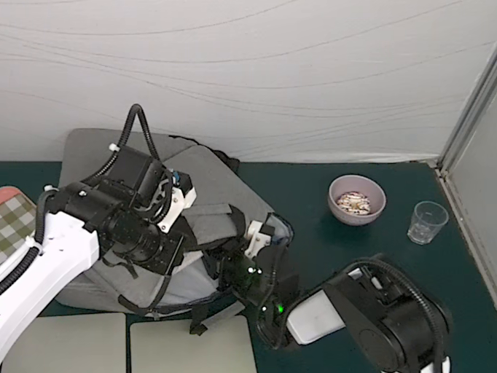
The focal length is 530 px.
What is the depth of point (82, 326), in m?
0.967
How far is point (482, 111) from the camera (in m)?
1.130
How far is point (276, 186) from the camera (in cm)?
111.4
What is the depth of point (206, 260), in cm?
95.6
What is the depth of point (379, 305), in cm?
61.9
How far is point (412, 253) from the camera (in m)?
1.114
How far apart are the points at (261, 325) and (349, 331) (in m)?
0.237
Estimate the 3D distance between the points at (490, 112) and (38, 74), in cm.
94.1
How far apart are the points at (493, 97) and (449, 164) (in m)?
0.195
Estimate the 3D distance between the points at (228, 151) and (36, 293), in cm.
79.7
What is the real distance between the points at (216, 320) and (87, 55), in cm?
57.0
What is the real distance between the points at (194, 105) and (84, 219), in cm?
63.7
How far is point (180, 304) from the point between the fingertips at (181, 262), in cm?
11.8
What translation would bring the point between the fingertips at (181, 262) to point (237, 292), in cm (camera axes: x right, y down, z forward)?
9.6, 5.9, 8.0
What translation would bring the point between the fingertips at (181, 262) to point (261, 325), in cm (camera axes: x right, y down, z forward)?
12.8, 10.3, 2.4
